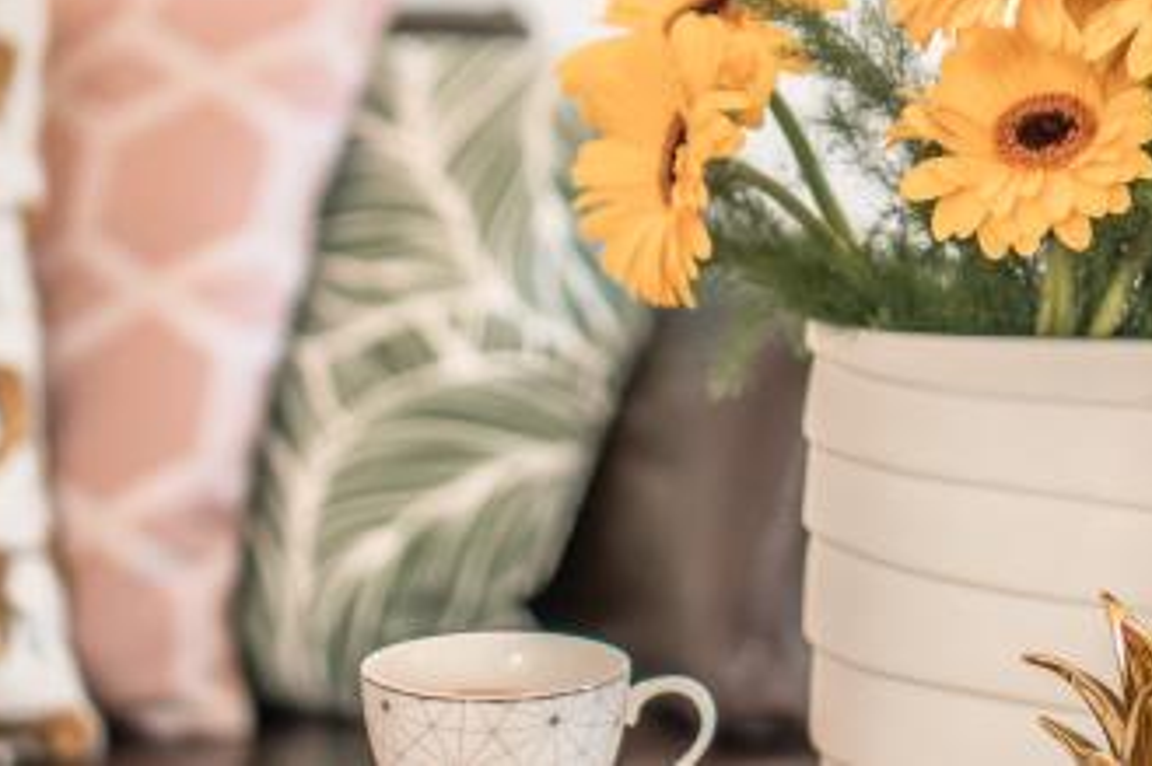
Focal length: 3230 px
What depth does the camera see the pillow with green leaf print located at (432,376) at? 72.6 inches
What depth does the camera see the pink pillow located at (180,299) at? 73.0 inches
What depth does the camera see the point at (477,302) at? 73.1 inches
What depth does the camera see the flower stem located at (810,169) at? 45.1 inches
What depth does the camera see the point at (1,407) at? 70.1 inches
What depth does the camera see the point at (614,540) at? 72.6 inches
